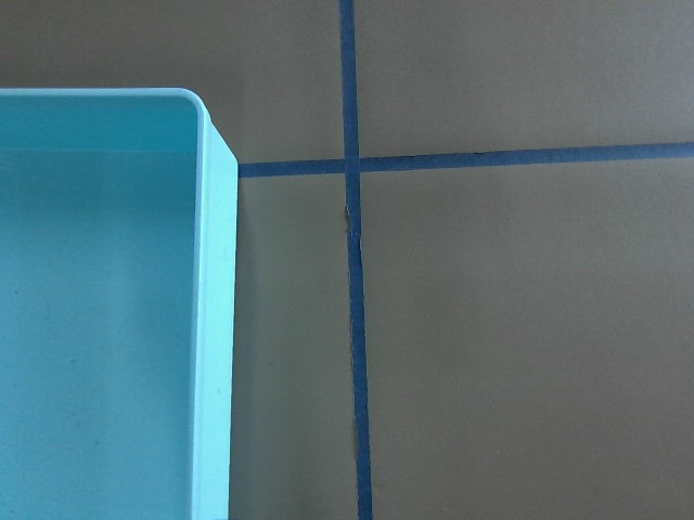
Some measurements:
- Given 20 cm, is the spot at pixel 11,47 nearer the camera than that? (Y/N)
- N.
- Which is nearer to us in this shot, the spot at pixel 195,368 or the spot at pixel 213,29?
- The spot at pixel 195,368.
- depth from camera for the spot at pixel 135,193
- 36.4 cm.
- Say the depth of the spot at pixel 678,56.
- 35.9 cm.
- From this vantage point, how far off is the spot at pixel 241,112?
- 36.7 cm.
